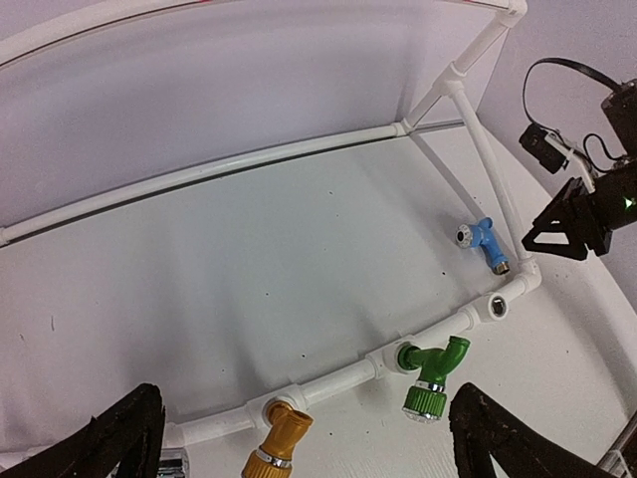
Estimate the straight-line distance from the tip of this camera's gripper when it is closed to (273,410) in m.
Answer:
0.237

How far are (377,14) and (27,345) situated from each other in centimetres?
75.9

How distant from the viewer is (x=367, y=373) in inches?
14.34

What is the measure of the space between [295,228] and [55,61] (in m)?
0.441

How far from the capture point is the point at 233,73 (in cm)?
48.0

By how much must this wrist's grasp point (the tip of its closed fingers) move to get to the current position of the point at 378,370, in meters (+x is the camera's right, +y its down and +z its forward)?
(0.078, 0.105, 0.266)

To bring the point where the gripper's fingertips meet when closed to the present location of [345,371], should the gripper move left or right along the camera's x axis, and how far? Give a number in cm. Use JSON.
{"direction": "right", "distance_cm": 4.1}

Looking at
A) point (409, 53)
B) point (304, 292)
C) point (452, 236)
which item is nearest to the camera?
point (304, 292)

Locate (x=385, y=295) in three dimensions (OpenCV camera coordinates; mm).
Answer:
(105, 86, 454)

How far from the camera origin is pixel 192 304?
42.9 centimetres

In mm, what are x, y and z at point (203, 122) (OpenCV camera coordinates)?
(-177, -184, 529)

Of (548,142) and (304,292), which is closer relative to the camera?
(548,142)

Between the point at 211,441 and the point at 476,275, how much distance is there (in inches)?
17.19

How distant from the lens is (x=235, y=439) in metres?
0.329

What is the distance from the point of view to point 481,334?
0.422 meters

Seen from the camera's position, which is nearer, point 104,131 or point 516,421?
point 516,421

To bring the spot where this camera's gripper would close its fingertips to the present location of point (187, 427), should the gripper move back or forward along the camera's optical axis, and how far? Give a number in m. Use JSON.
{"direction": "forward", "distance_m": 0.219}

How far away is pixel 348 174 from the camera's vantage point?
1.942 ft

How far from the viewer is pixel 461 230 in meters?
0.512

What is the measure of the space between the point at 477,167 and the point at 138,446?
0.713m

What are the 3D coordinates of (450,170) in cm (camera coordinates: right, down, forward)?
(27.7, -12.2, 62.3)

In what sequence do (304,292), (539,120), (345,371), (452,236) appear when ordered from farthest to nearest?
(539,120) > (452,236) > (304,292) > (345,371)

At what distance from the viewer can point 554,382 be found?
374mm

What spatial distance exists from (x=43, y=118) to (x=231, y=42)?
31.4 cm

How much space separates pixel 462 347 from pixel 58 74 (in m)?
0.592

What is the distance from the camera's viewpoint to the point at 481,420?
0.074m

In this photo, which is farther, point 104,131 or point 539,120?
point 539,120
